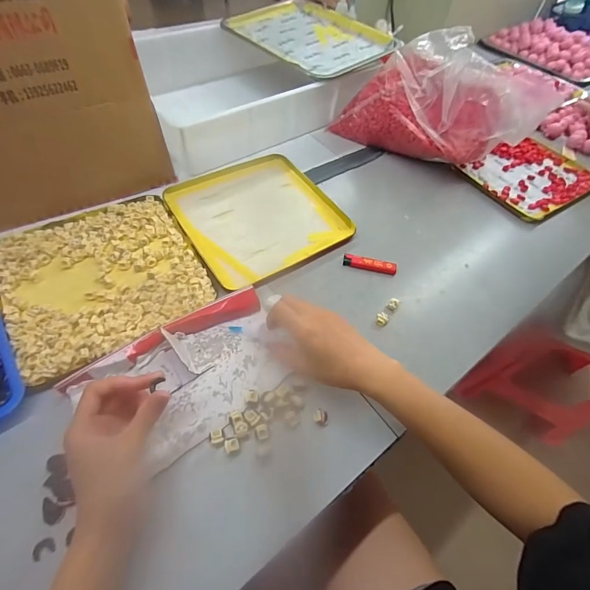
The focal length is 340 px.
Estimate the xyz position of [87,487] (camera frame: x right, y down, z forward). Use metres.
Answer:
(-0.161, 0.149, 0.264)

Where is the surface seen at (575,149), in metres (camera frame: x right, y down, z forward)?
(0.608, -0.317, 0.724)

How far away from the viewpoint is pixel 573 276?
28.35 inches

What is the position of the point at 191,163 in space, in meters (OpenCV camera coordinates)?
(-0.179, -0.227, 0.566)

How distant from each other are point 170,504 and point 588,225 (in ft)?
2.387

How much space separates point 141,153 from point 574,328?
0.919 meters

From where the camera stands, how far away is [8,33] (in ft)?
1.213

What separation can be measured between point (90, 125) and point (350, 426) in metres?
0.533

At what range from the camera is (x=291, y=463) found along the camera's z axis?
0.353m

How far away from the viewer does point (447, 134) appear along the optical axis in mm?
530

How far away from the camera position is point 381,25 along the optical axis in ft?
2.984

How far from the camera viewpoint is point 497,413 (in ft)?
3.594

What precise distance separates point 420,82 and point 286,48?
0.318 m

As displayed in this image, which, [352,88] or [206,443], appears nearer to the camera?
[206,443]

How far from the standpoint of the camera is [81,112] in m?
0.453

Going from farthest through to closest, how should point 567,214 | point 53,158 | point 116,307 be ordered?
point 567,214 > point 53,158 > point 116,307

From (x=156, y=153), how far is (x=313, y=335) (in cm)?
41.7

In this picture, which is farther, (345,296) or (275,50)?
(275,50)

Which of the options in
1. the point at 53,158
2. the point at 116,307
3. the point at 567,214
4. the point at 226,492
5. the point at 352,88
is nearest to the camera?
the point at 226,492

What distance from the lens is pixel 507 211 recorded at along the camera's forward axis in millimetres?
604

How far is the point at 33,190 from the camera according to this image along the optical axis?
481 millimetres

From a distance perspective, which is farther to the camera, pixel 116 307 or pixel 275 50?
pixel 275 50

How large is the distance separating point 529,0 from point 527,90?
98.9 centimetres
